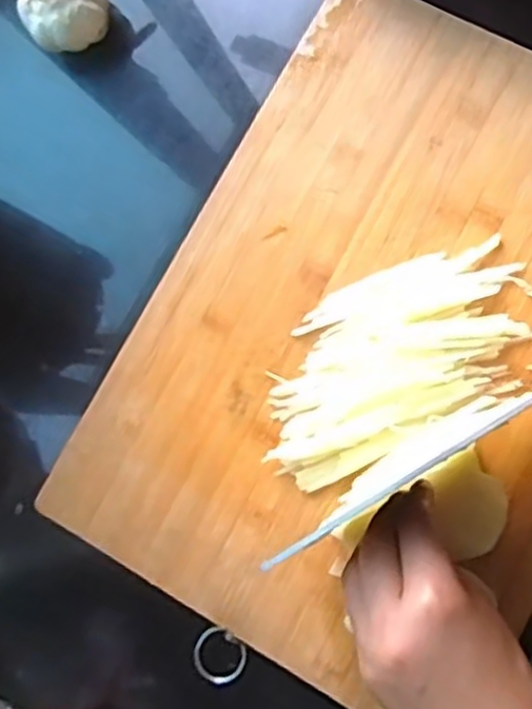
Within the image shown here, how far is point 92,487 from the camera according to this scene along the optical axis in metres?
0.46

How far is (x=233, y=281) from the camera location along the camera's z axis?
0.46m

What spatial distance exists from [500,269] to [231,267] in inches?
6.26

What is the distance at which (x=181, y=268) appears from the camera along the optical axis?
469 mm

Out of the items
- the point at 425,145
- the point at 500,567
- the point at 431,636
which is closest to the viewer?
the point at 431,636

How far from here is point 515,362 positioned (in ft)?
1.32

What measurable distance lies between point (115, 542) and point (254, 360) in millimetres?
125

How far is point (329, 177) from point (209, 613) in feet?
0.83

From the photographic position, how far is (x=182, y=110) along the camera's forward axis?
55.6 centimetres

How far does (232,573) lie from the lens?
17.16 inches

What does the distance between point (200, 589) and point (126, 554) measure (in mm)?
47

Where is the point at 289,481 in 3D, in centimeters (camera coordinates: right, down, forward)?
(1.6, 6.9, 43.4)

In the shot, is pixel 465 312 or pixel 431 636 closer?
pixel 431 636

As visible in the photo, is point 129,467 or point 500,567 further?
point 129,467

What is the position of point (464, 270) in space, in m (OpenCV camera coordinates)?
(0.113, -0.048, 0.415)

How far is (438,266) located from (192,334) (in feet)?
0.49

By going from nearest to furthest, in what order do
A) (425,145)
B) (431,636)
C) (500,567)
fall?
(431,636), (500,567), (425,145)

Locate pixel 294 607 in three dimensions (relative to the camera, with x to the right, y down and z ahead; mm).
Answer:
(19, 132, 421)

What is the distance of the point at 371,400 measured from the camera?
1.353ft

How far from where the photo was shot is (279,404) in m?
0.44

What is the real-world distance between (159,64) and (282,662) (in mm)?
397

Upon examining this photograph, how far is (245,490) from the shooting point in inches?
17.32

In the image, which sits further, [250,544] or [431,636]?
[250,544]
